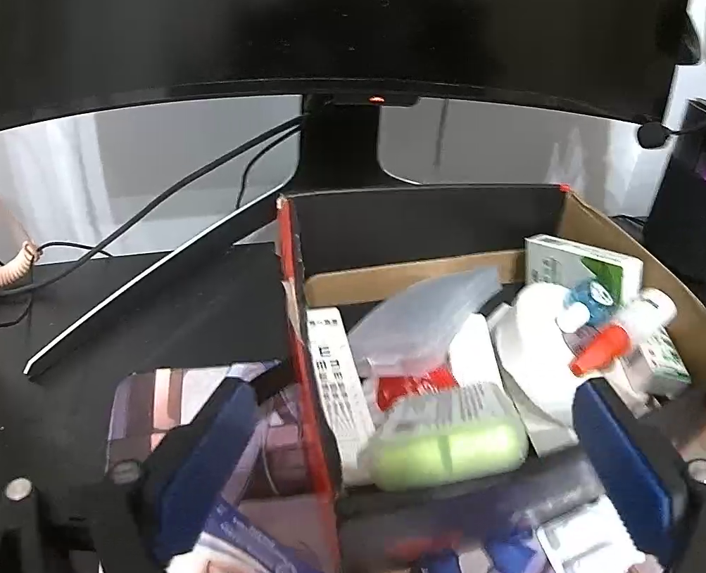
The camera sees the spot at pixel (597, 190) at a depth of 64.5 centimetres.
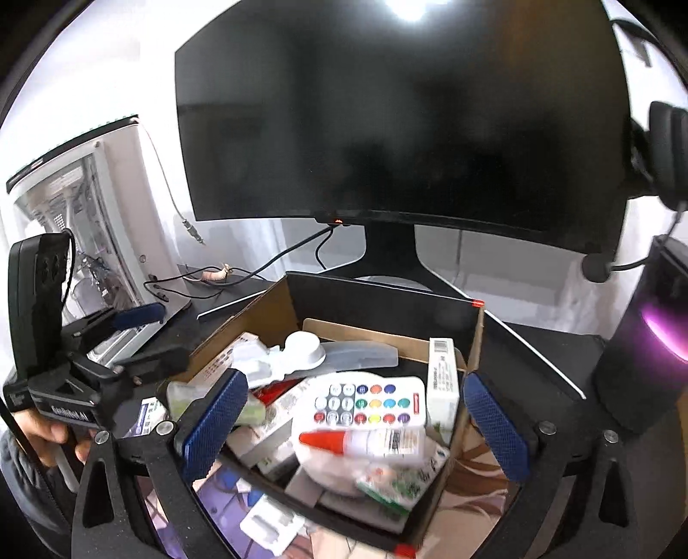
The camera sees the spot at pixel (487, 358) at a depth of 31.4 centimetres.
